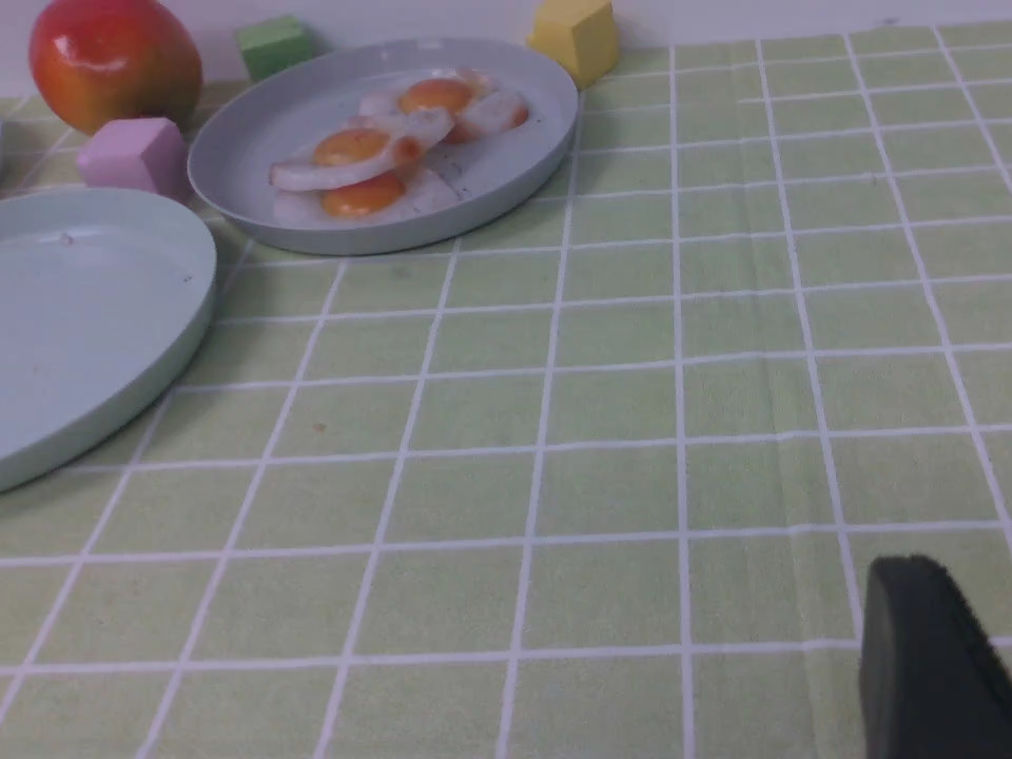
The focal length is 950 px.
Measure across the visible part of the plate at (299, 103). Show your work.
True span ≈ 18.2 cm
Edge pixels: (191, 182), (577, 114)
Span in pixels = √((577 − 191)² + (182 − 114)²) = 392 px
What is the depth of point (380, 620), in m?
0.28
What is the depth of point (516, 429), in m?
0.33
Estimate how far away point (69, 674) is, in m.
0.28
